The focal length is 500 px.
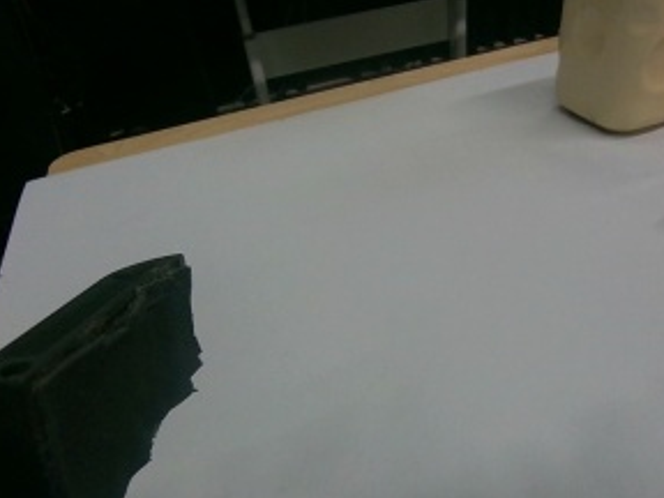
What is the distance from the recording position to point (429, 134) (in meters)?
0.371

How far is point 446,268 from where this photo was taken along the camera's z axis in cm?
24.8

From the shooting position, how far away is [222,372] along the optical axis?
0.216 metres

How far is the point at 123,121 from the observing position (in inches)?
65.35

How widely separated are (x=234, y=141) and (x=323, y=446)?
0.934 feet

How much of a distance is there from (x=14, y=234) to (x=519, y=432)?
0.324 metres

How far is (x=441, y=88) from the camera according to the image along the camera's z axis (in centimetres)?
44.4

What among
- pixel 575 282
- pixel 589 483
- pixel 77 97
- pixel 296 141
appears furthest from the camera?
pixel 77 97

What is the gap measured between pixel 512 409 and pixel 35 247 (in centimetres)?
28.8

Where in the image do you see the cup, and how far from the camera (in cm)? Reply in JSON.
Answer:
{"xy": [639, 44], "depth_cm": 29.0}

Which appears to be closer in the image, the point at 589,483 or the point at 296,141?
the point at 589,483

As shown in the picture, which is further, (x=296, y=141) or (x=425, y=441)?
(x=296, y=141)

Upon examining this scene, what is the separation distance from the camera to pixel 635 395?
0.573 ft

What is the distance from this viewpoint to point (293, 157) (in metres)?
0.370

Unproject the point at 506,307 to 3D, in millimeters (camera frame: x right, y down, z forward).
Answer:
(80, 27, 220)

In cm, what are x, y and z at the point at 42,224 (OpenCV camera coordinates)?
(-18.4, -1.5, 34.2)

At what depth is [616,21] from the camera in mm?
294

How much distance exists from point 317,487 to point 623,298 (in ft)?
0.511
